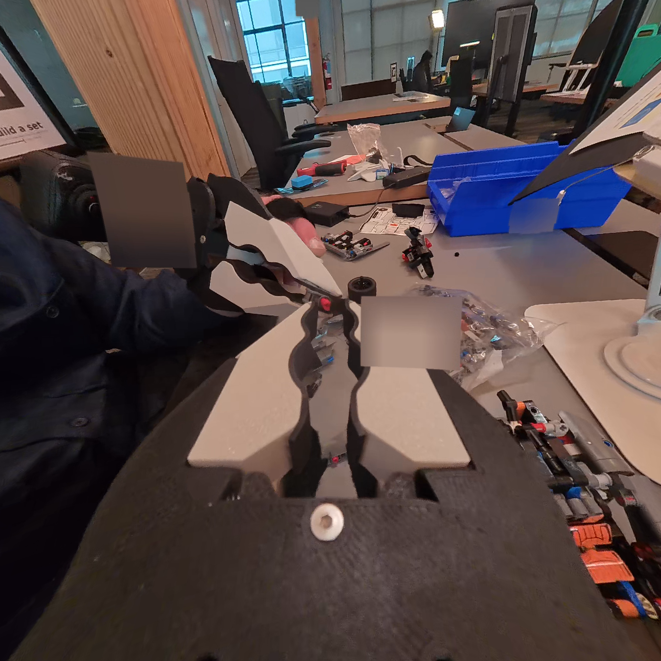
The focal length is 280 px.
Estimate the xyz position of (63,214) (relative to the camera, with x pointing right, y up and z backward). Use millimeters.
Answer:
(-147, 64, -153)

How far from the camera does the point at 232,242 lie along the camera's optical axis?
18.8 centimetres

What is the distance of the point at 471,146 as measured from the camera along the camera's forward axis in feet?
3.114

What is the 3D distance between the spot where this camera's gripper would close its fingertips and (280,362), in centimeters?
6.7

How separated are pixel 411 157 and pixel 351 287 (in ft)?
2.037

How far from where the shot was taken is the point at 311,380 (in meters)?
0.321

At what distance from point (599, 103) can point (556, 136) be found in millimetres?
2497

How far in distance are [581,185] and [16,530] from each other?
2.680 feet

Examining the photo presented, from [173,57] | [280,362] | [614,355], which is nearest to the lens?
[280,362]

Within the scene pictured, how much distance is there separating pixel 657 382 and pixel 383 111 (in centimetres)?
183.8

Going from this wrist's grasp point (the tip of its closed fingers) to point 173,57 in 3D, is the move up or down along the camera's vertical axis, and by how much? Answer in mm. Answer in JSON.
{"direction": "up", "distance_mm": 513}

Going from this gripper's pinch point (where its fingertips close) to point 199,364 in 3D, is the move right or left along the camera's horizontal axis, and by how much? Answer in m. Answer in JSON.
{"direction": "left", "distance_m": 0.160}

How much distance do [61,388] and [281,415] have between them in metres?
0.366

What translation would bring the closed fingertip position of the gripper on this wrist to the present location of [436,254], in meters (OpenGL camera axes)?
(0.192, 0.122, -0.349)

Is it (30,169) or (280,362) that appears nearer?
(280,362)

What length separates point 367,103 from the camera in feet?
6.483

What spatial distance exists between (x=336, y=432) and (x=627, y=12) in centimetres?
116.2

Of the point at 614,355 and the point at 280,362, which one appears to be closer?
the point at 280,362

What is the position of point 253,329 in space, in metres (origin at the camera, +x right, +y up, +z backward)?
(-0.104, 0.001, -0.377)

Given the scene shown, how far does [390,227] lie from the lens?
1.994ft

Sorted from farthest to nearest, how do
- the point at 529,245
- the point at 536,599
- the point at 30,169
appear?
the point at 529,245
the point at 30,169
the point at 536,599

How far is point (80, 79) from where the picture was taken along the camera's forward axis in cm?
50.8

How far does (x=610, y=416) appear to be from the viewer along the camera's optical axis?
0.249 meters

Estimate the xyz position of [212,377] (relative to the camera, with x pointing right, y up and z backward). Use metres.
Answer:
(-0.036, -0.015, -0.086)

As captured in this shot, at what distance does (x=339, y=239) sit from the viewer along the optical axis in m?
0.560

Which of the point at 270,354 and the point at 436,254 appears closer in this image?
the point at 270,354

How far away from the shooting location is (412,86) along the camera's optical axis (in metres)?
4.272
